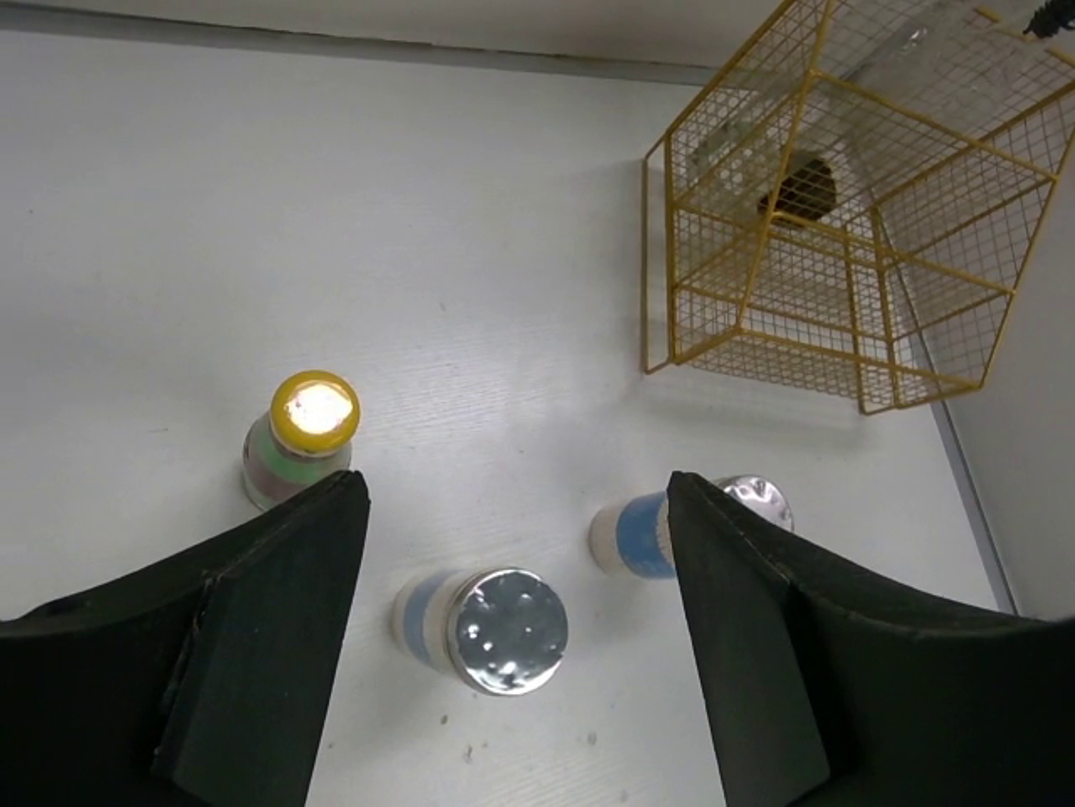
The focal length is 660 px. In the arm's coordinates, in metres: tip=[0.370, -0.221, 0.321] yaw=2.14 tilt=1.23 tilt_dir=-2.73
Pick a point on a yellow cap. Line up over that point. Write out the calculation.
Yellow cap: pixel (314, 411)
Going straight down, the gripper lands at: (343, 572)
Error right in the image ~ -0.038 m
Error up in the image ~ 0.047 m
Image right, in the arm's axes = (cos(yaw), sin(yaw)) = (cos(2.14), sin(2.14)) = (-0.539, 0.842)
Image up, in the arm's axes = (-sin(yaw), cos(yaw)) = (-0.842, -0.539)
Move = error right * image right + error up * image up = -0.038 * (-0.539, 0.842) + 0.047 * (-0.842, -0.539) = (-0.019, -0.057) m
New position = tip + move = (0.370, -0.221) + (-0.019, -0.057) = (0.351, -0.278) m
Length of the move = sqrt((-0.019)**2 + (-0.057)**2) = 0.060 m
Lined up before moving (within 0.02 m)? 0.060 >= 0.02, so no
